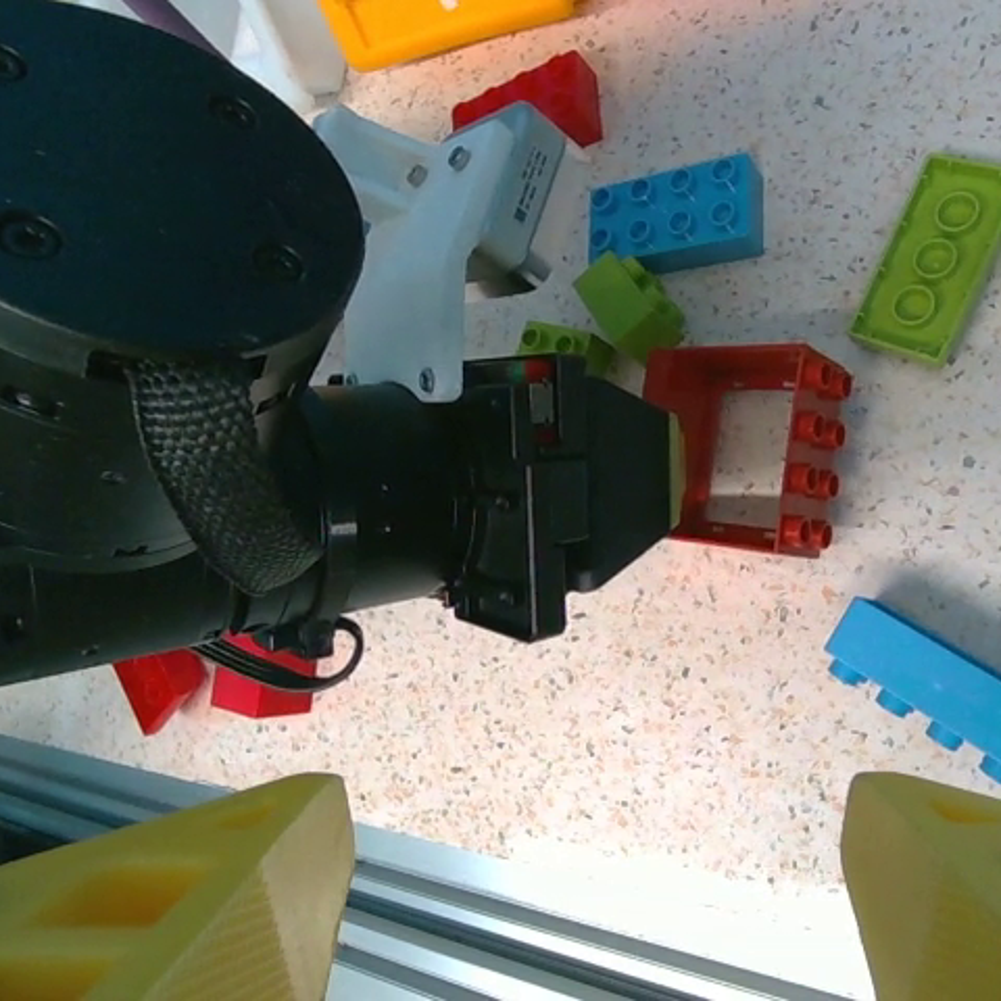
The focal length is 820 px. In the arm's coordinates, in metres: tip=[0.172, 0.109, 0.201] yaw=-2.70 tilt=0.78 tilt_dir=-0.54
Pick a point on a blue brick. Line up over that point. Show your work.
Blue brick: at (970, 703)
Spot straight below the gripper: (883, 702)
Gap right in the image ≈ 0.029 m
Gap up in the image ≈ 0.002 m
Image right, in the arm's axes = (cos(yaw), sin(yaw)) = (cos(-2.70), sin(-2.70)) = (-0.904, -0.427)
Image up, in the arm's axes = (-sin(yaw), cos(yaw)) = (0.427, -0.904)
Move = gap right × image right + gap up × image up = 0.029 × (-0.904, -0.427) + 0.002 × (0.427, -0.904) = (-0.025, -0.014) m
Target = tip + move = (0.172, 0.109) + (-0.025, -0.014) = (0.147, 0.095) m
Length of the move = √((-0.025)² + (-0.014)²) = 0.029 m
Lined up to begin with (within 0.02 m)? 0.029 ≥ 0.02, so no
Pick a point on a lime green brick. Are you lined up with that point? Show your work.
Lime green brick: at (632, 311)
Spot straight below the gripper: (883, 702)
Gap right in the image ≈ -0.071 m
Gap up in the image ≈ 0.134 m
Image right, in the arm's axes = (cos(yaw), sin(yaw)) = (cos(-2.70), sin(-2.70)) = (-0.904, -0.427)
Image up, in the arm's axes = (-sin(yaw), cos(yaw)) = (0.427, -0.904)
Move = gap right × image right + gap up × image up = -0.071 × (-0.904, -0.427) + 0.134 × (0.427, -0.904) = (0.121, -0.091) m
Target = tip + move = (0.172, 0.109) + (0.121, -0.091) = (0.293, 0.018) m
Length of the move = √(0.121² + (-0.091)²) = 0.151 m
Lined up (within 0.02 m)? 0.151 ≥ 0.02, so no
